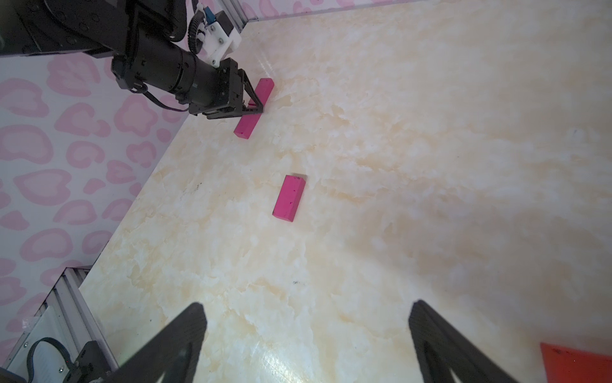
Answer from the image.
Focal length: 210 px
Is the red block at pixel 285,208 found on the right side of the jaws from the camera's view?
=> No
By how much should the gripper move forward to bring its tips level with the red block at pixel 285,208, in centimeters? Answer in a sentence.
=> The red block at pixel 285,208 lies ahead of the gripper tips, along the gripper axis, by 19.8 cm.
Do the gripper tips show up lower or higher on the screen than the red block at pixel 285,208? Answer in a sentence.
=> The gripper tips are lower in the photo.
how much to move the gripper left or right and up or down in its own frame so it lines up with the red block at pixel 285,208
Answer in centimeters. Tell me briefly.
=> It's 2.7 cm to the left and 6.6 cm down.
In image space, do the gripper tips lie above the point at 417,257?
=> No.
